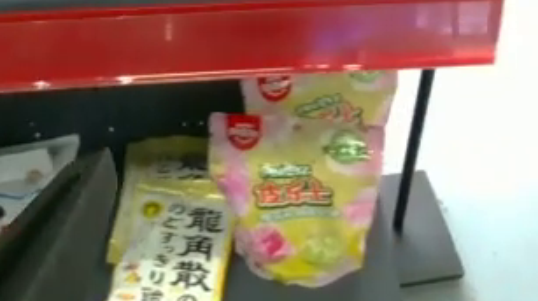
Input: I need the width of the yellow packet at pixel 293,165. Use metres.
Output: 0.151 metres.
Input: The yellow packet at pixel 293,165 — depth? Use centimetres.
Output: 56.8 centimetres.
